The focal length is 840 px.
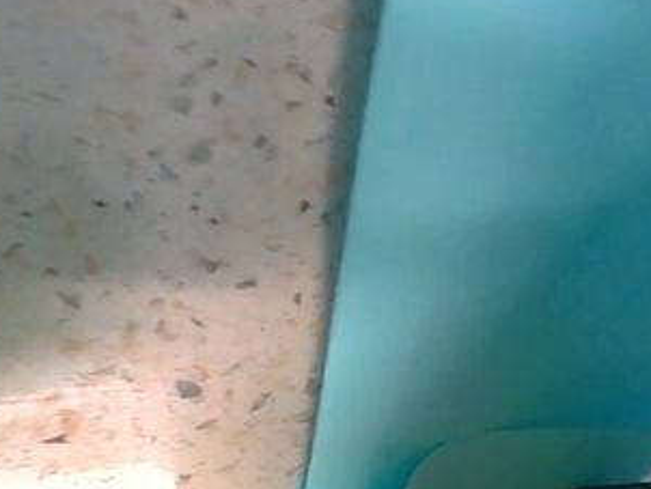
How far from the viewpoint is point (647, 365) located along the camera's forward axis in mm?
173

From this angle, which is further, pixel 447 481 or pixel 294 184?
pixel 447 481

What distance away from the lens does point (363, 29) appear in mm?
120

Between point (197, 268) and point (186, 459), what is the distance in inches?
1.21

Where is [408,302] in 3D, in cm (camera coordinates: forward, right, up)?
(13.8, 1.3, -0.9)

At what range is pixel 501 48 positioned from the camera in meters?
0.131

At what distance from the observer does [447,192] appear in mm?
135

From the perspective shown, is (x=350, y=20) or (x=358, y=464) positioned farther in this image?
(x=358, y=464)

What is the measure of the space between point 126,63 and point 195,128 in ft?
0.042

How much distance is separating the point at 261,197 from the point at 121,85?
0.026m

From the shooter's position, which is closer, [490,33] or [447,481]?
[490,33]

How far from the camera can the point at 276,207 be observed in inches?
4.77

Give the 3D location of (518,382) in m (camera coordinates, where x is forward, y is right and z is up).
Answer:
(0.156, 0.035, -0.025)

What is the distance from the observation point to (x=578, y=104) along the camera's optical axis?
5.63 inches

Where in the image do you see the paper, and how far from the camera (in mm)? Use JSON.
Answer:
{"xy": [552, 143], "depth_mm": 143}

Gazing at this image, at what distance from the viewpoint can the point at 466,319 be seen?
0.476 feet

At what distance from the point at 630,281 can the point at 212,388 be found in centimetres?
8.6

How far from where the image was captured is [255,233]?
0.120 m
